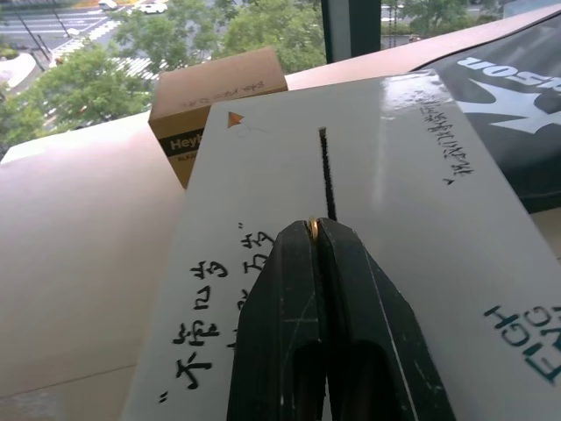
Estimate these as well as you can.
What distance separates the spot at column 311, row 225 from the camera, in inches? Use a full sentence.
The spot at column 311, row 225 is at a depth of 3.7 inches.
Based on this photo, what's the distance between the spot at column 311, row 225 and the spot at column 287, row 317, in inches? Use a full sentence.
Between the spot at column 311, row 225 and the spot at column 287, row 317, the distance is 1.5 inches.
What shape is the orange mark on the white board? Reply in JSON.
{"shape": "triangle"}
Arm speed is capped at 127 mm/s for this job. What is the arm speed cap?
127 mm/s
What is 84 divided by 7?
84 divided by 7 is 12.
Guess how far the spot at column 238, row 334 is from the lens. Give it in inches. Use a full sentence.
The spot at column 238, row 334 is at a depth of 2.4 inches.
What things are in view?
Gripper, white board with writing, cardboard box, dark bag, window, trees
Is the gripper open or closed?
The gripper looks closed, with its fingertips together.
